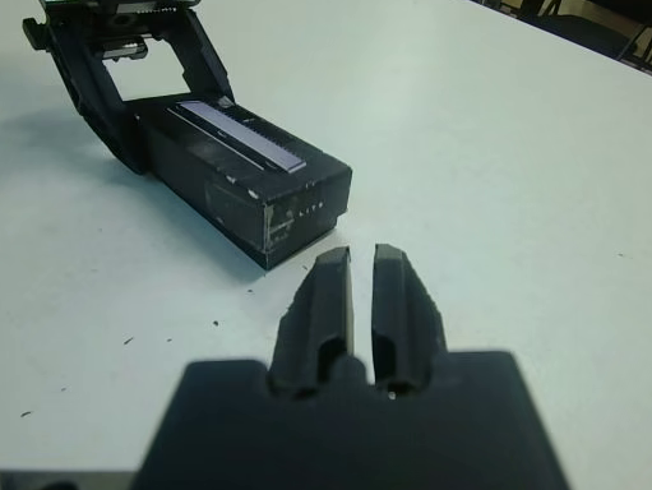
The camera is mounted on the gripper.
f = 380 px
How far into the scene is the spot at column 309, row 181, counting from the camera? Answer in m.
From the lens, the spot at column 309, row 181 is about 0.173 m away.
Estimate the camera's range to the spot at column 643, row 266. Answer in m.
The z-distance from the camera to the spot at column 643, row 266 is 0.206 m.
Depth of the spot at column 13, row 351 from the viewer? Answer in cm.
The estimated depth of the spot at column 13, row 351 from the camera is 14.0 cm.
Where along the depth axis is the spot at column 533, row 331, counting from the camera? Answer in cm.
Looking through the camera, the spot at column 533, row 331 is about 16.6 cm away.
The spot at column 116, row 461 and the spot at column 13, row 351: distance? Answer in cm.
Straight-line distance, the spot at column 116, row 461 to the spot at column 13, row 351: 5.9 cm.
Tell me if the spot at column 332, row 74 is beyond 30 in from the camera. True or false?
False.
